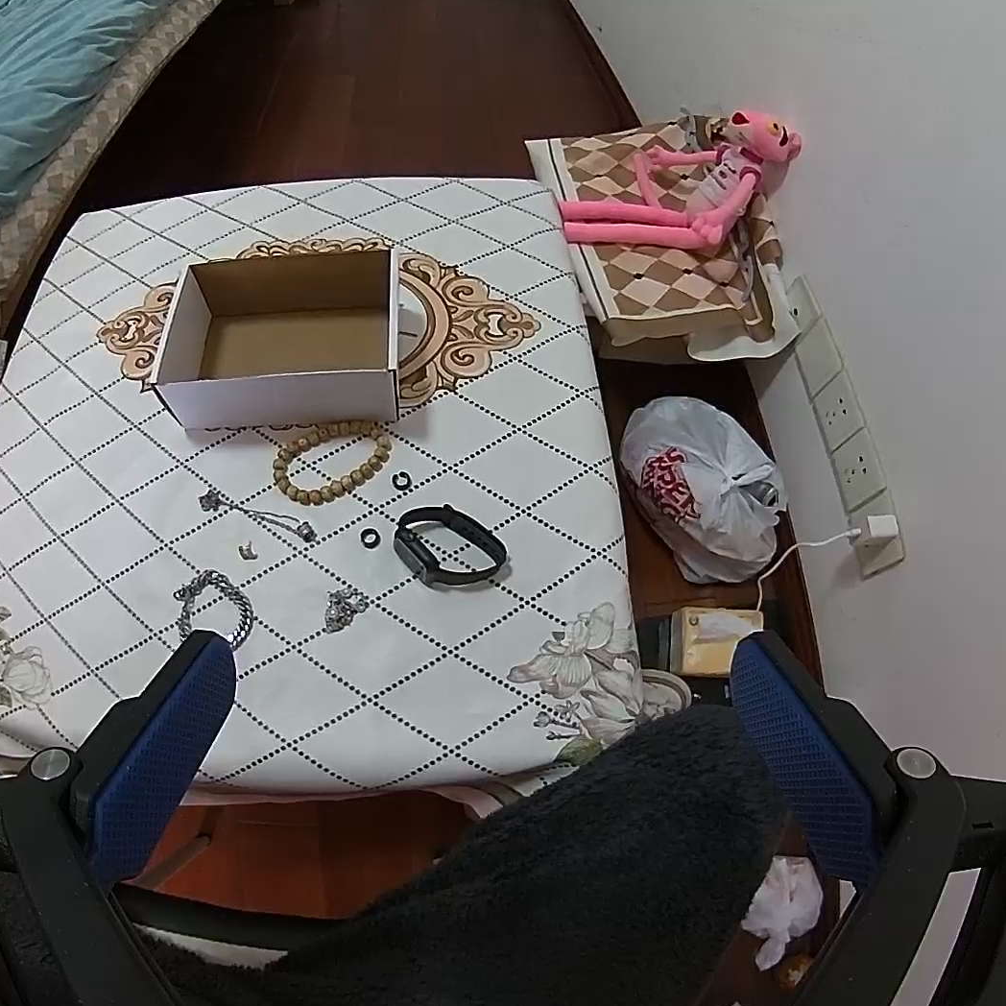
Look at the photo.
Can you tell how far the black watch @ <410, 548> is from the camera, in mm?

400 millimetres

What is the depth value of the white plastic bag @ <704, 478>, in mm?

755 millimetres

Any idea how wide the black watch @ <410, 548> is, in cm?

7.0 centimetres

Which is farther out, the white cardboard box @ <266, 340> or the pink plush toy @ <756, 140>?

the pink plush toy

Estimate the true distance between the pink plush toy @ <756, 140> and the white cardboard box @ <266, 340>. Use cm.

75.1 centimetres

